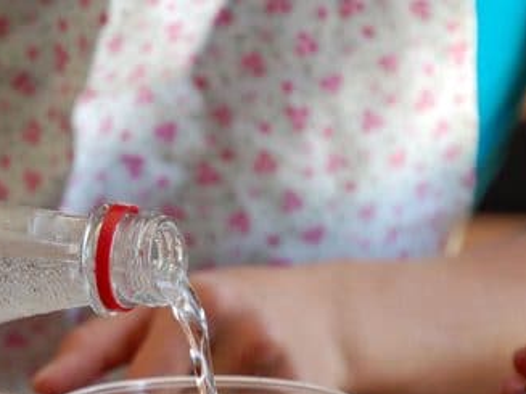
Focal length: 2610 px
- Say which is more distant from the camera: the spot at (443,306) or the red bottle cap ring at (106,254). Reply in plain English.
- As for the spot at (443,306) and the red bottle cap ring at (106,254), the farther away is the spot at (443,306).
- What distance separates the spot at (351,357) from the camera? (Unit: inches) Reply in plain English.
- The range from the camera to the spot at (351,357) is 47.2 inches.
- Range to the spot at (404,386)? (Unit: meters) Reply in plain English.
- The depth of the spot at (404,386) is 1.223 meters.
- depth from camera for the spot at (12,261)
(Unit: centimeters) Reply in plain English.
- The distance between the lens and the spot at (12,261) is 89.6 centimeters.
